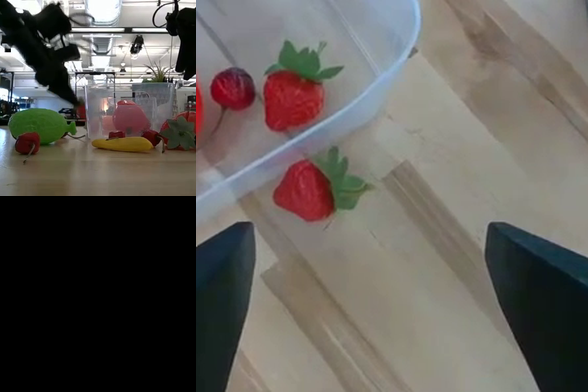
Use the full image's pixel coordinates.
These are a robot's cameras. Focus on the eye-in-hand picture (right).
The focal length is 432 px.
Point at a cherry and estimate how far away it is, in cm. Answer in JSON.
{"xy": [233, 87], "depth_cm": 22.6}
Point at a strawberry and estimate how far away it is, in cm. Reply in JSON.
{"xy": [295, 86], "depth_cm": 21.4}
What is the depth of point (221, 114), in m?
0.244
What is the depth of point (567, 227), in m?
0.223
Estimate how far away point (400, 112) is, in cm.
23.8
